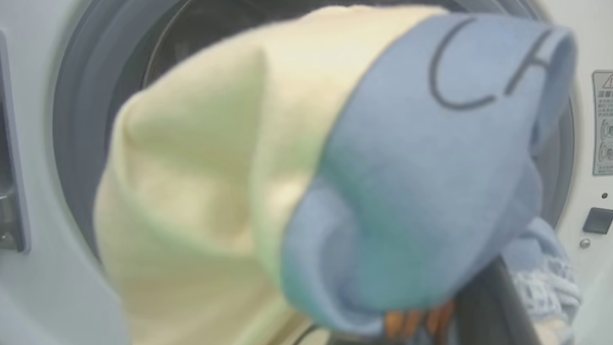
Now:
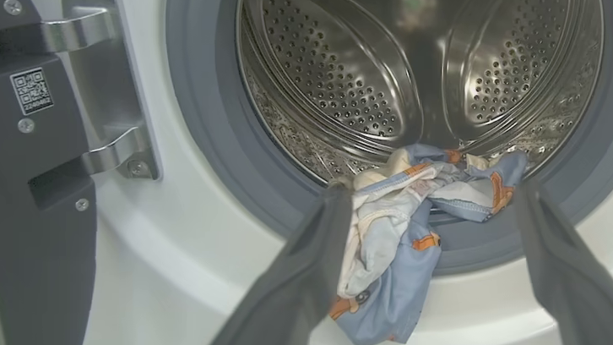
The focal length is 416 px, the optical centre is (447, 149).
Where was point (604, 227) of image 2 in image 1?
hidden
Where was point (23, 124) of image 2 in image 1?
out of view
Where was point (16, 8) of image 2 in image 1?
out of view
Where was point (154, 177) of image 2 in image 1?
[20, 248]
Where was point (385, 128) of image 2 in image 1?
hidden
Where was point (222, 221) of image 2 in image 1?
[93, 301]
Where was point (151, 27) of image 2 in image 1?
[37, 95]
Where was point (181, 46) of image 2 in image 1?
[67, 119]
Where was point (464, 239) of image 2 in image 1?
hidden
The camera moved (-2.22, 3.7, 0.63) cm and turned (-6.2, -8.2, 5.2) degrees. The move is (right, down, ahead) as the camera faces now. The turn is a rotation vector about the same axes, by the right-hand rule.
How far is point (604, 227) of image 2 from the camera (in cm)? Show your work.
Same point in image 1: hidden, so can't triangulate
Estimated depth ≈ 35.6 cm
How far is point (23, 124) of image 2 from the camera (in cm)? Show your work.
Same point in image 1: out of view, so can't triangulate
Estimated depth ≈ 19.2 cm
